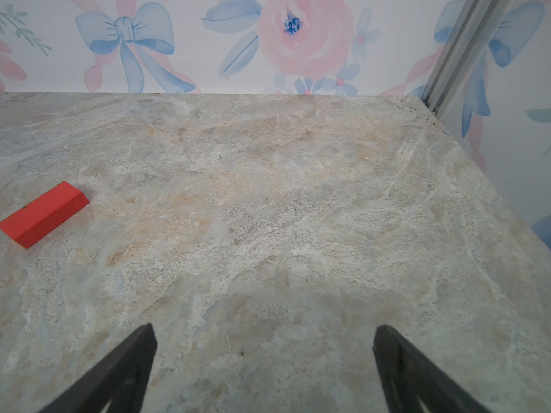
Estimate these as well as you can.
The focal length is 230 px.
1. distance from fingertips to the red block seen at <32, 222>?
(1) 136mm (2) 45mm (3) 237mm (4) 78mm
3
